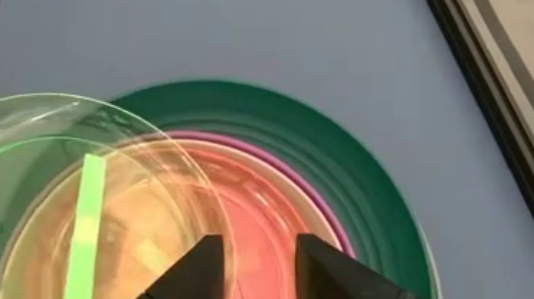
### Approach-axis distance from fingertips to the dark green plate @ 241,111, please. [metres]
0.219

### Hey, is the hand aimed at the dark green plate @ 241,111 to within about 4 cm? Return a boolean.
True

